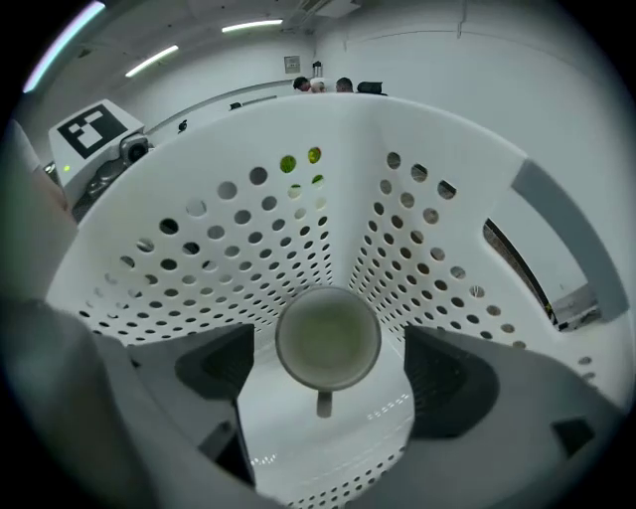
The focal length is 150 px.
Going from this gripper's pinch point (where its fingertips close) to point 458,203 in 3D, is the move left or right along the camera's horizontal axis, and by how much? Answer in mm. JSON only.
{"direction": "right", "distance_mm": 74}

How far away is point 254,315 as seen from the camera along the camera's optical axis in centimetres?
13.9

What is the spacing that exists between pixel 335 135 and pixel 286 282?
120mm

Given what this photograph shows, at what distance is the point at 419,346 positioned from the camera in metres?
0.063

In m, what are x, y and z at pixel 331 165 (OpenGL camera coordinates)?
(0.004, 0.054, -0.084)

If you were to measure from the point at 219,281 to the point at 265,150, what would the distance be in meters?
0.105

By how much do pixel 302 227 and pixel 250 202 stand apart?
0.039m

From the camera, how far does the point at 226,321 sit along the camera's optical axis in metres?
0.130

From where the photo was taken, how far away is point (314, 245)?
0.413ft

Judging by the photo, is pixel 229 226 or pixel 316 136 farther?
pixel 229 226

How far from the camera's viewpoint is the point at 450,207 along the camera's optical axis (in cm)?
6.2

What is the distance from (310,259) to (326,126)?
10.1cm

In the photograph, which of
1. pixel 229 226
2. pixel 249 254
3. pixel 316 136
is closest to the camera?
pixel 316 136

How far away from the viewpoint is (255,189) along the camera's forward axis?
85mm

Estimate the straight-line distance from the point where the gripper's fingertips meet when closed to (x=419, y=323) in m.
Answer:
0.097

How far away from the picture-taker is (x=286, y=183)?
0.085m

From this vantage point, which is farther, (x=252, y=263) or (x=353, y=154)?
(x=252, y=263)

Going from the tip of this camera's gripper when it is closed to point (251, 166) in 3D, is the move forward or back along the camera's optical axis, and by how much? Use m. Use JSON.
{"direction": "back", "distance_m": 0.044}

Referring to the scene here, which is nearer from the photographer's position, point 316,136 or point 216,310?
point 316,136

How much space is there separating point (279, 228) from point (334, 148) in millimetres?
63

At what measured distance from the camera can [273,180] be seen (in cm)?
8.7

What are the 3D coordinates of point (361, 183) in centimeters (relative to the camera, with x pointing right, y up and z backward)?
(2.4, 4.8, -9.5)

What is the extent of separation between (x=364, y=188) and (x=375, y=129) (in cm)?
3.9

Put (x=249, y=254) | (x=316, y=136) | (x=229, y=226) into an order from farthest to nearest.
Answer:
1. (x=249, y=254)
2. (x=229, y=226)
3. (x=316, y=136)

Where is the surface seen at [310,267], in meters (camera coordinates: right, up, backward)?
(-0.014, -0.014, -0.141)

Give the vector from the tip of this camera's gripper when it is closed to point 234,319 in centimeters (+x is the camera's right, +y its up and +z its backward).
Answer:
(-8.7, -1.5, -2.7)

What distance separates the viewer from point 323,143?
75 millimetres
